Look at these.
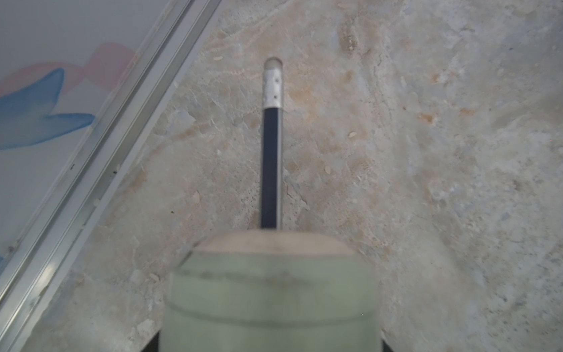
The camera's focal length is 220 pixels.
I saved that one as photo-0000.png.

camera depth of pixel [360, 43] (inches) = 6.2
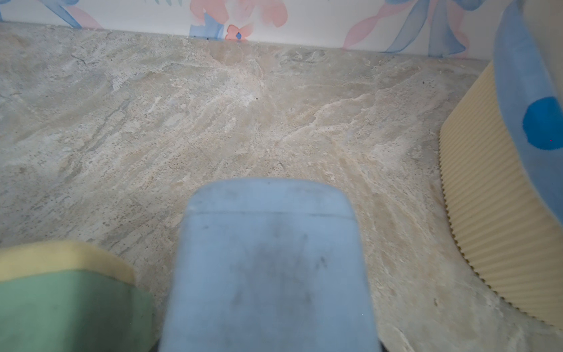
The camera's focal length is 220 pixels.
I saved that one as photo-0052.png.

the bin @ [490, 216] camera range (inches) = 6.3
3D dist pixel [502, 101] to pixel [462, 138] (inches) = 2.2
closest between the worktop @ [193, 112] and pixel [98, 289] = pixel [98, 289]
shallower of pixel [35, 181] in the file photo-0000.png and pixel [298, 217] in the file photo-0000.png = pixel [298, 217] in the file photo-0000.png
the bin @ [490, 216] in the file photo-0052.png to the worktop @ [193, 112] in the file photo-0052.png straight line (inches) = 10.1
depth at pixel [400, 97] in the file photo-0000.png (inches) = 6.0
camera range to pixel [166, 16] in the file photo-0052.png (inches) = 12.2
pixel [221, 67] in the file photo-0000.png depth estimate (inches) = 5.8
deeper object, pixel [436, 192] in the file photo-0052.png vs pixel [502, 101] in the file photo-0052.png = pixel [436, 192] in the file photo-0052.png
